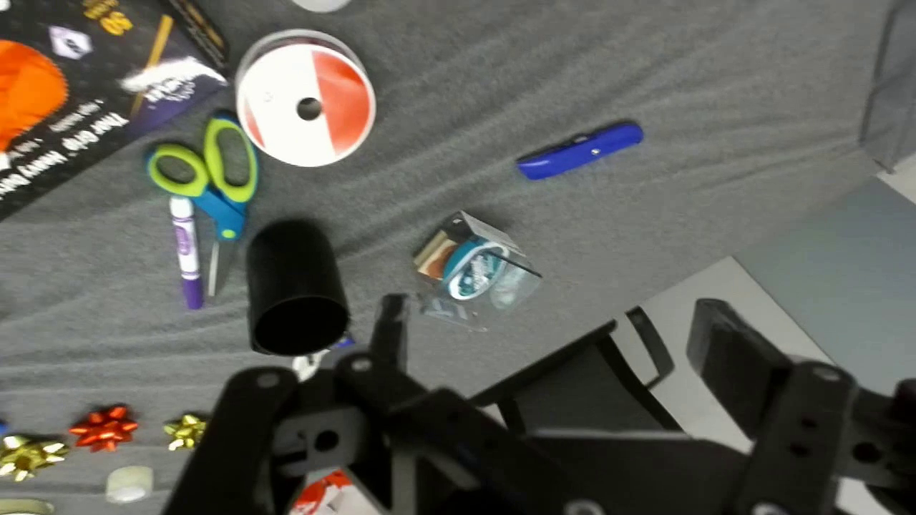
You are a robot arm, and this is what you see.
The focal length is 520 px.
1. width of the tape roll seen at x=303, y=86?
3.9 in
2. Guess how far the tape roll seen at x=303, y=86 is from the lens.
15.2 in
